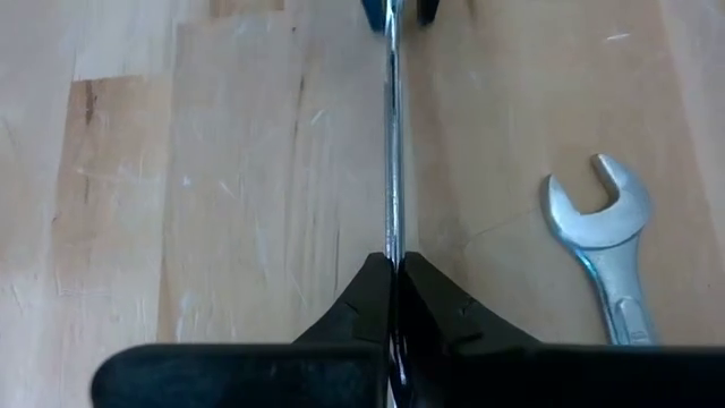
(1) Say how far the thin steel wrench at pixel (393, 136) is from the spot at pixel (492, 117). Roughly is fine.
Solution: About 33mm.
(2) Along the viewing direction, how far away is the thin steel wrench at pixel (393, 136)? Roughly is fine.
Solution: About 124mm.
(3) I'd like the distance from the camera to the spot at pixel (579, 70). Roughly is fine.
Solution: About 122mm.
(4) Estimate depth: the spot at pixel (394, 18). Roughly is fine.
Solution: About 131mm.
(5) Please determine whether the spot at pixel (136, 82) is closer to the camera than the spot at pixel (358, 268). Answer yes or no.
Solution: No.
(6) What's the distance to the spot at pixel (469, 162) from the camera position? Roughly is fine.
Solution: About 120mm.
